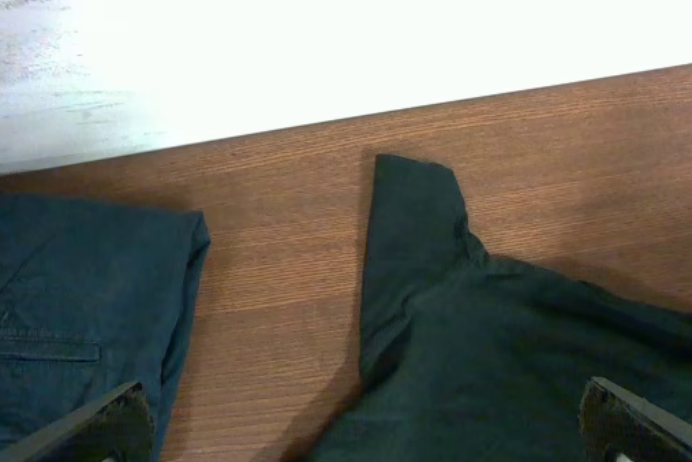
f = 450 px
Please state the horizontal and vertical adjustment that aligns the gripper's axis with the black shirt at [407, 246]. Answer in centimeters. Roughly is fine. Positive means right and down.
[3, 8]
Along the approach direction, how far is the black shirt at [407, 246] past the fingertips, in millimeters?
249
